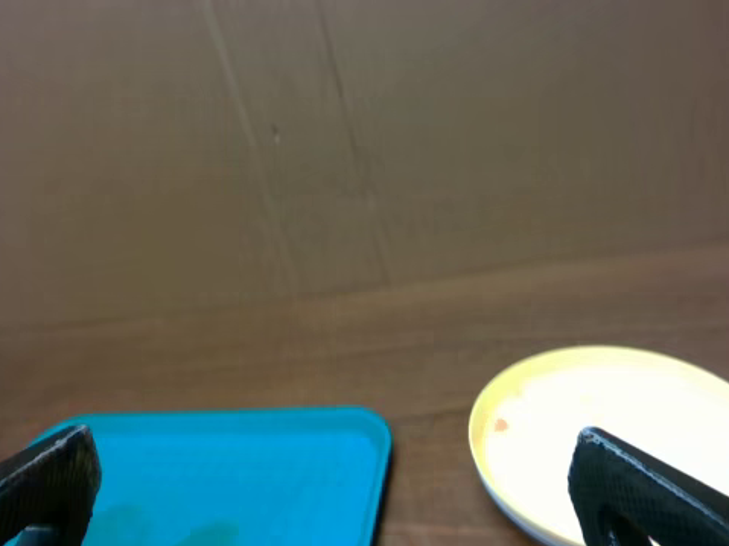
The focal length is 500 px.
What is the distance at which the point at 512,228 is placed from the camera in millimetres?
620

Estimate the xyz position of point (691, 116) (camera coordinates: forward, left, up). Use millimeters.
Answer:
(526, -335, 161)

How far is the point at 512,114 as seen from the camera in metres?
0.562

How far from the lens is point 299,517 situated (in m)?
0.370

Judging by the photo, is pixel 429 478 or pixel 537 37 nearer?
pixel 429 478

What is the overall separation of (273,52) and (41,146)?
406mm

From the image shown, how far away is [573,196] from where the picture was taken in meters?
0.588

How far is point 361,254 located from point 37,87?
0.522 meters

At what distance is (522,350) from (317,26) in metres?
0.421

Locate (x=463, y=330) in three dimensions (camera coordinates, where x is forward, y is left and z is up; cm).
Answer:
(53.9, -10.5, -6.2)

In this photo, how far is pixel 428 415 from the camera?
17.20 inches

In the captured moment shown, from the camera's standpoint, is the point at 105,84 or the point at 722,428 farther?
the point at 105,84

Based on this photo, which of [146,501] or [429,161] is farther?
[429,161]

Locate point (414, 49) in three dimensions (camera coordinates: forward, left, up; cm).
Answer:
(55.3, -5.5, 24.9)

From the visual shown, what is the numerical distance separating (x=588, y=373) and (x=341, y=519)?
0.747ft

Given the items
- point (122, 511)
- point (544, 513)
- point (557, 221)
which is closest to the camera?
point (544, 513)

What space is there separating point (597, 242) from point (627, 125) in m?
0.137

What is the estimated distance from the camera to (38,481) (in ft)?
0.241

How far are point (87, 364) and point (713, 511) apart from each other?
789 mm

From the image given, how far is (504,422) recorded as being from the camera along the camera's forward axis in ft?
1.280

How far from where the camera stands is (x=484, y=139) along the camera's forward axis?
1.904 ft

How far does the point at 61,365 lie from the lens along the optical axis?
0.718m

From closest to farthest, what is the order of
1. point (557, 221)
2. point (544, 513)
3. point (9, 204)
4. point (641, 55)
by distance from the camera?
point (544, 513) → point (641, 55) → point (557, 221) → point (9, 204)
